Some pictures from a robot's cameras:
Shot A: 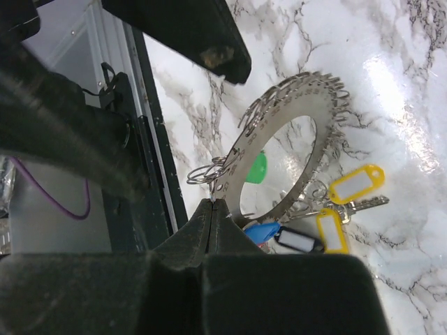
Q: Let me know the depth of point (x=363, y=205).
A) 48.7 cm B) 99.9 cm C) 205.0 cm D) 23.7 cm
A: D
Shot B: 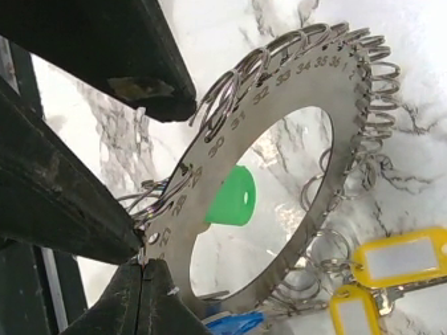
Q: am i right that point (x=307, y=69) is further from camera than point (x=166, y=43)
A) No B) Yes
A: B
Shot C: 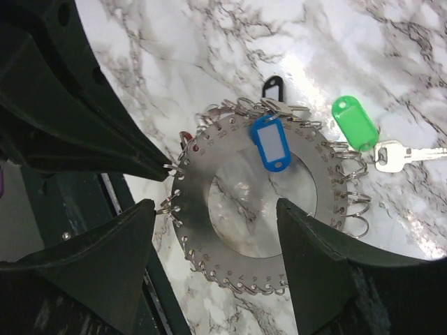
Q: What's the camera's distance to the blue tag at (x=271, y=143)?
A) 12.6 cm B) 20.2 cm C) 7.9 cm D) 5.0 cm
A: B
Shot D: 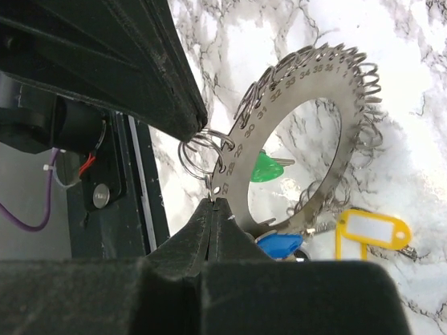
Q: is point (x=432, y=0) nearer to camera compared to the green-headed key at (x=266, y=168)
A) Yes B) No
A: B
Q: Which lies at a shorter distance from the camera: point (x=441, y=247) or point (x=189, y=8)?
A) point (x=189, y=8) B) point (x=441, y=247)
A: B
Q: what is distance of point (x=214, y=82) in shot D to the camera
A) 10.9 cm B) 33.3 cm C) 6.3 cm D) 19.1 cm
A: B
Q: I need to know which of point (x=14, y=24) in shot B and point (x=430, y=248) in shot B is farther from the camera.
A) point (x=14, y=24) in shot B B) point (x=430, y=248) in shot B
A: B
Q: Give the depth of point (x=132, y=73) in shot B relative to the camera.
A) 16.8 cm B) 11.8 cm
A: B
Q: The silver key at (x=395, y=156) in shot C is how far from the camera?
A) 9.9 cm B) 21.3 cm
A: B
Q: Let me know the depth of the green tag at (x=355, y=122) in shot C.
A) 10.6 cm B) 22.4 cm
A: B
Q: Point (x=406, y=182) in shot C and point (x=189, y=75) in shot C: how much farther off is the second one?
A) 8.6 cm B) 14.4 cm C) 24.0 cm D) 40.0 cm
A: A
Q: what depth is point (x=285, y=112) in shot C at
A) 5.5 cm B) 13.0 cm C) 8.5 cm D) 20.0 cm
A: D
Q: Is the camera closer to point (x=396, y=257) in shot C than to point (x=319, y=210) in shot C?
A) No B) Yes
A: B
